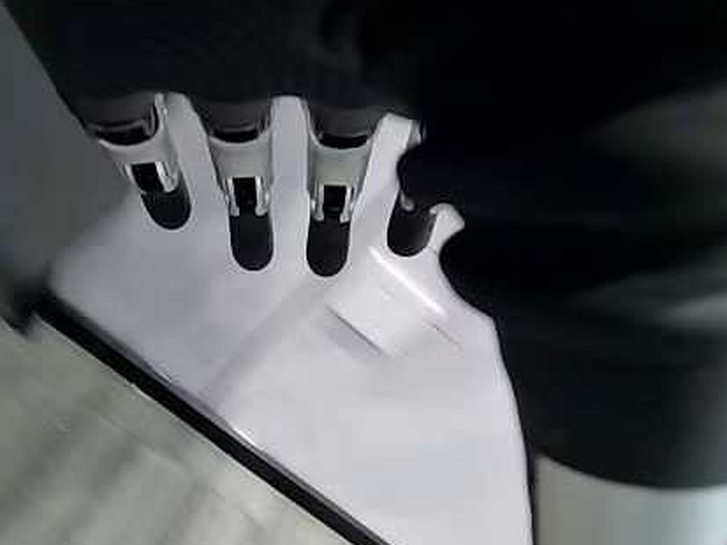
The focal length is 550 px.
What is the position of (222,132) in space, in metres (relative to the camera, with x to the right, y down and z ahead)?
(-0.033, -0.032, 0.131)

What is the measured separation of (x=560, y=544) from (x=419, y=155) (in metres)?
0.075

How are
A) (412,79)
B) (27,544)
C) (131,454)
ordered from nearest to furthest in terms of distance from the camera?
(412,79)
(27,544)
(131,454)

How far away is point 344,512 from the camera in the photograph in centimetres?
82.6

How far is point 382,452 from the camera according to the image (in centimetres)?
75.6

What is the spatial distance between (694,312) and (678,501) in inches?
1.45

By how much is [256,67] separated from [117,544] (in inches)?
28.06

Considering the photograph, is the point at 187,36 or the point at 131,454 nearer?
the point at 187,36

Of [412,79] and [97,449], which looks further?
[97,449]

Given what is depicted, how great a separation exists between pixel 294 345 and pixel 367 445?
0.184 m

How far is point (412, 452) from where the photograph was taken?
0.744 m

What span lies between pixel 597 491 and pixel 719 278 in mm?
44

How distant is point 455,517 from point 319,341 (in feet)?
1.112

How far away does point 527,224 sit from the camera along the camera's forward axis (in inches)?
2.71

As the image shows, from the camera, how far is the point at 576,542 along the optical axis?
0.096 m

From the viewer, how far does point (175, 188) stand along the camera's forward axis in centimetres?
16.5

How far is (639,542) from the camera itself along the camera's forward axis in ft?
0.291

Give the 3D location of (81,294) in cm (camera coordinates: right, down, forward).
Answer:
(-40.5, 3.0, 76.1)

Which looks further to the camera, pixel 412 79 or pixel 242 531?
pixel 242 531

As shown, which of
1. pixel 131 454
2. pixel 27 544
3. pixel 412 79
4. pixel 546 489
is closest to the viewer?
pixel 412 79

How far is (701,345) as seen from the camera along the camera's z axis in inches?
2.65

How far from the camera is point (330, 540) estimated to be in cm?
82.8

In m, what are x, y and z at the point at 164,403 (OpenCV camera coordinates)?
(-0.305, 0.199, 0.796)
